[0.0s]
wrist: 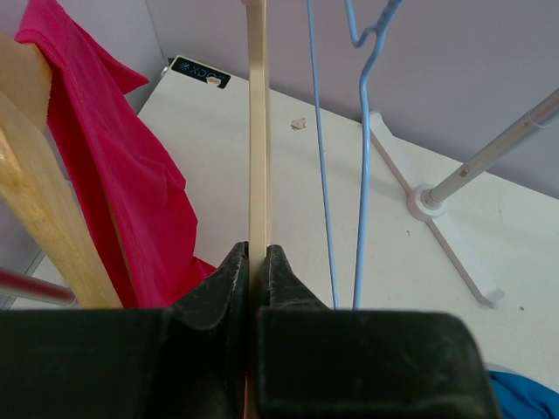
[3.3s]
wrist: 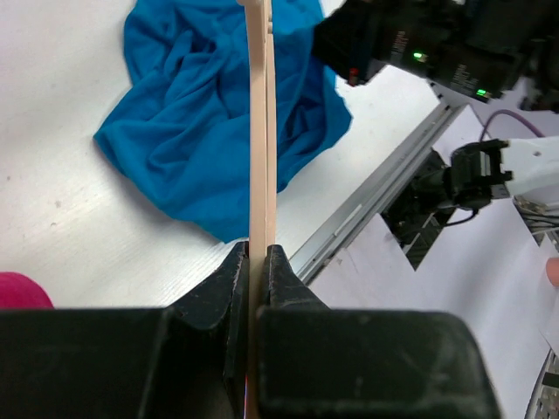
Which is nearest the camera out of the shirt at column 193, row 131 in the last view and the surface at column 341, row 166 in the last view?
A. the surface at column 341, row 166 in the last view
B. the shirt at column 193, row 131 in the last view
B.
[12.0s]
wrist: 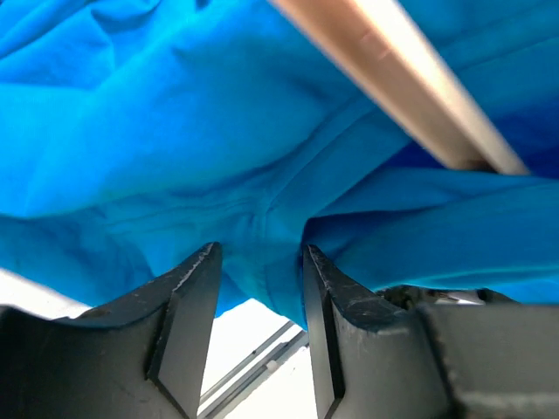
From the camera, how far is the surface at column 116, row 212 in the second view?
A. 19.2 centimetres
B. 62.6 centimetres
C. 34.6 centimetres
C.
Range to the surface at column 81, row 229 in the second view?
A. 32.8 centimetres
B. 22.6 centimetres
A.
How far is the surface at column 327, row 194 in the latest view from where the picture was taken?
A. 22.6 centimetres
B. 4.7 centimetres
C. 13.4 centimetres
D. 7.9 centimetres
C.
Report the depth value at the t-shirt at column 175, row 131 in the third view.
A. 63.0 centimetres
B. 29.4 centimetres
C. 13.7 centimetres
C.
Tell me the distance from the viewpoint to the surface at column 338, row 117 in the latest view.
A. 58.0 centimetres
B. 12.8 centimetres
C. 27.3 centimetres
B.
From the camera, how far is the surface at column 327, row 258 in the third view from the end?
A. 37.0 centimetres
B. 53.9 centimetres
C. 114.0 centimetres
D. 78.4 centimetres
B.
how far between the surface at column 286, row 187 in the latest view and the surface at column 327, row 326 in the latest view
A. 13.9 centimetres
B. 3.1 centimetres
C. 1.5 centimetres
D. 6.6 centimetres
D.
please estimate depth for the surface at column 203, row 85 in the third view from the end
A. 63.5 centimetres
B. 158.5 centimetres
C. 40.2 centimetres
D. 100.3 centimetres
A.
